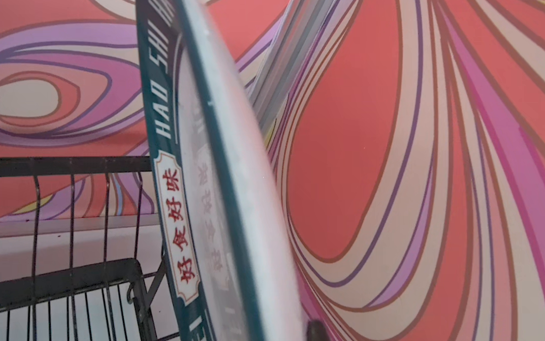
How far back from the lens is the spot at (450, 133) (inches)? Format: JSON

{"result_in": 10.0}

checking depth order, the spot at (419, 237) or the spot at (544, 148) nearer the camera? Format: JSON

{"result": "spot at (544, 148)"}

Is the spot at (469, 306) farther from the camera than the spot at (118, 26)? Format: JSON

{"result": false}

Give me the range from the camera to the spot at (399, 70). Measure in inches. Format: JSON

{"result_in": 11.7}

